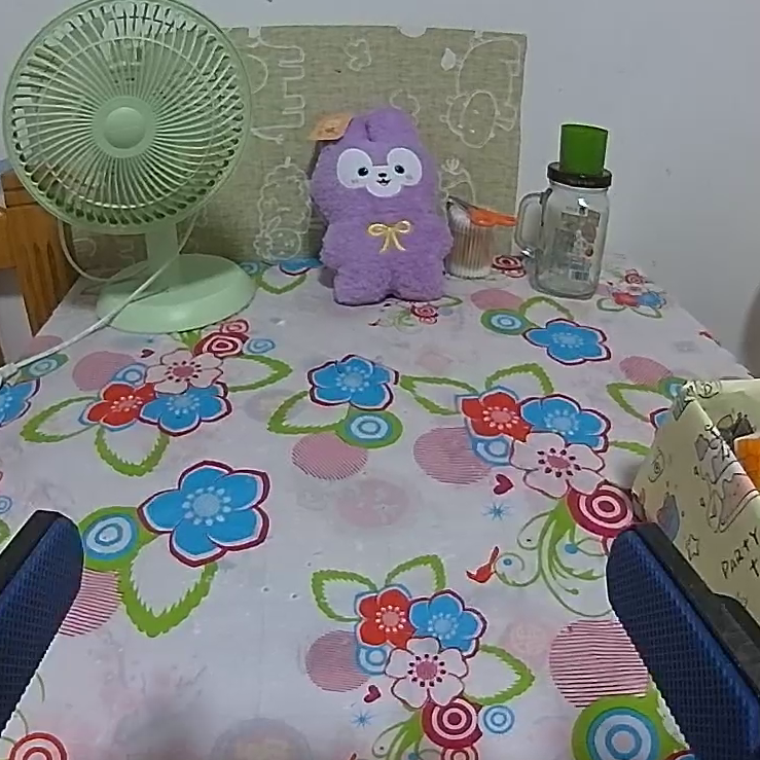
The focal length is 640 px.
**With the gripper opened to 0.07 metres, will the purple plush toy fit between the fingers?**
no

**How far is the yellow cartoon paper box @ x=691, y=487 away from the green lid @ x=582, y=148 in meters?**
0.426 metres

